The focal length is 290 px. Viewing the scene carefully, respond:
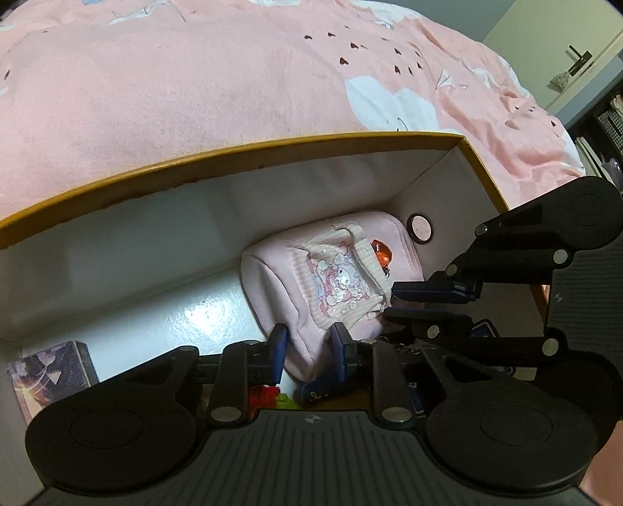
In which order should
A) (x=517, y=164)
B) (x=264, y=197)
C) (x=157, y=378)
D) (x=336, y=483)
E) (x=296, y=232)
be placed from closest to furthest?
(x=336, y=483) < (x=157, y=378) < (x=264, y=197) < (x=296, y=232) < (x=517, y=164)

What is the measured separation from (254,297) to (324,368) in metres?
0.052

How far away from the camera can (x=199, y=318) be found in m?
0.140

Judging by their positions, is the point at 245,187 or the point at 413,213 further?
the point at 413,213

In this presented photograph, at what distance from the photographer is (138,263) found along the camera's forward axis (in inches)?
4.05

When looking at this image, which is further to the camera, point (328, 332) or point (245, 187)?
point (328, 332)

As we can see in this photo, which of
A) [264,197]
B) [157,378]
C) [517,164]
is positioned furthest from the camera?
[517,164]

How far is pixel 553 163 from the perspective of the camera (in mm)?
375

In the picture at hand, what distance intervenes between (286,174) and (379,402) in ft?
0.261

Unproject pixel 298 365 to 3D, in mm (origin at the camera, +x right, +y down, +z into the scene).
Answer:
(-8, 55, 134)

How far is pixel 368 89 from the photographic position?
0.228 metres

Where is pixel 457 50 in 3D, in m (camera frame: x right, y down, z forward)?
(0.337, -0.482, 0.499)

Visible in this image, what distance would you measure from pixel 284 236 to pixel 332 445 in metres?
0.109

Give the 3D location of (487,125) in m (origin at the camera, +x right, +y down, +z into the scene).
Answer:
(0.276, -0.206, 0.372)

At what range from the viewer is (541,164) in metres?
0.380

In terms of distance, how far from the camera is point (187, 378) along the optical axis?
0.072 meters

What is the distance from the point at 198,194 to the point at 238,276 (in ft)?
0.256

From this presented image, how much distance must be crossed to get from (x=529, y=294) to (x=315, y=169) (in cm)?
12.9

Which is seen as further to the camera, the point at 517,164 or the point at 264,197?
the point at 517,164

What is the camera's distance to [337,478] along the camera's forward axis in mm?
41

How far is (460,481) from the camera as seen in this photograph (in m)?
0.036

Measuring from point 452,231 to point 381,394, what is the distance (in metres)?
0.123

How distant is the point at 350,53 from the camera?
24.5cm
